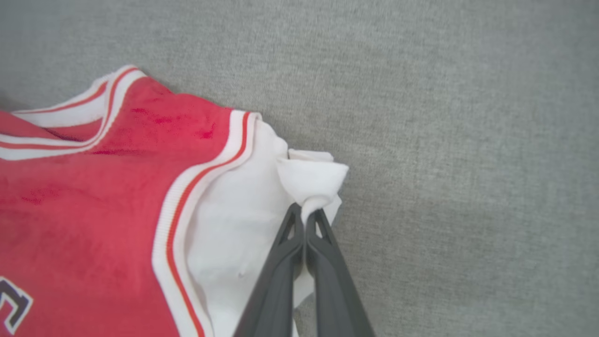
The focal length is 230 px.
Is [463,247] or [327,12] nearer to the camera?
[463,247]

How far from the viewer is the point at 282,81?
0.139m

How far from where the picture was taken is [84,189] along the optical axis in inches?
4.71

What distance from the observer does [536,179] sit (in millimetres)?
120

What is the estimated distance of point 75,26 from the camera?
16.4 centimetres

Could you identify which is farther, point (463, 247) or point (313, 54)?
point (313, 54)

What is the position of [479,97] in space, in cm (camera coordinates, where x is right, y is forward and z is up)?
(10.4, 12.9, 4.1)

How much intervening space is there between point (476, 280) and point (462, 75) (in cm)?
11.3

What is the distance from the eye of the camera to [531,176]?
0.394 feet

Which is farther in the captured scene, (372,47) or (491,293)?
(372,47)

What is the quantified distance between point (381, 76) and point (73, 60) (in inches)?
8.34

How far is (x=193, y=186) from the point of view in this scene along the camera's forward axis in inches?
4.23

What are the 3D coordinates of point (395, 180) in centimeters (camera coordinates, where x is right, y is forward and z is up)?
(5.3, 12.4, -0.7)

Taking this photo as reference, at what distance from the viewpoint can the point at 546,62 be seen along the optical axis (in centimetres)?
13.3

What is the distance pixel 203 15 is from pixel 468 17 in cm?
17.3

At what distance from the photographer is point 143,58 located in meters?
0.151

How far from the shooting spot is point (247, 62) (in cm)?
14.3

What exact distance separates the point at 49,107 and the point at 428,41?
247mm

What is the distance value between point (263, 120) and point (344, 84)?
0.052 m

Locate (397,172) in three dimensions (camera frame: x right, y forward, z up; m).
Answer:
(0.054, 0.125, -0.002)

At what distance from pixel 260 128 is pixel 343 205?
0.197 feet
